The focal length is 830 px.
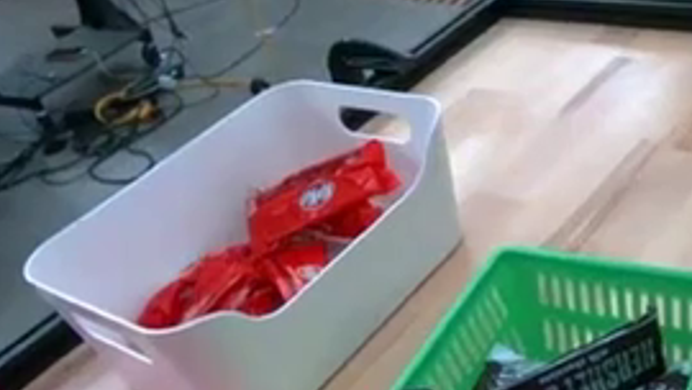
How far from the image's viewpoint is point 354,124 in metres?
0.537

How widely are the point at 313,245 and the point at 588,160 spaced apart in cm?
17.6

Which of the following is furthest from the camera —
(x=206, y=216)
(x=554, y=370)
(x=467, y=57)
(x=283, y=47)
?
(x=283, y=47)

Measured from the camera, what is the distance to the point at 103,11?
3899mm

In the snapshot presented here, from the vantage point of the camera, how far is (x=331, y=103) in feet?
1.739

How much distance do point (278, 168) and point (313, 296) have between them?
0.161 m

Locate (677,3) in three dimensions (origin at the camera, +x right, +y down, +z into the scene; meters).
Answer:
(0.253, -0.149, 0.617)

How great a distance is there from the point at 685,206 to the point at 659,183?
0.030 metres

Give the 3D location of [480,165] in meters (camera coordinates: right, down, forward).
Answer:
(0.089, -0.020, 0.547)

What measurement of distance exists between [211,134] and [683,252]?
27.5 centimetres

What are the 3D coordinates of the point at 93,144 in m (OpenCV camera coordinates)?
(-0.871, -0.166, 3.264)

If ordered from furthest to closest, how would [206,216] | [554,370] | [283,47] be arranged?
[283,47] > [206,216] > [554,370]

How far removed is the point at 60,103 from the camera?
3.542 m

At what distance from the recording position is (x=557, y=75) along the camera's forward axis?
24.26 inches

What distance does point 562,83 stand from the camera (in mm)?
602

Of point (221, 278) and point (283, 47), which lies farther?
point (283, 47)

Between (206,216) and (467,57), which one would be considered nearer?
(206,216)

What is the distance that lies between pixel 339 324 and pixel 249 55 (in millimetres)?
3187

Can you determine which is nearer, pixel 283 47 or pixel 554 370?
pixel 554 370

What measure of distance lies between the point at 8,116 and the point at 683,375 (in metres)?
3.664

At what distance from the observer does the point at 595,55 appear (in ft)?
2.049

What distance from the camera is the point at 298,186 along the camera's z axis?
50.2 centimetres

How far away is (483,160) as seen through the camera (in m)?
0.549
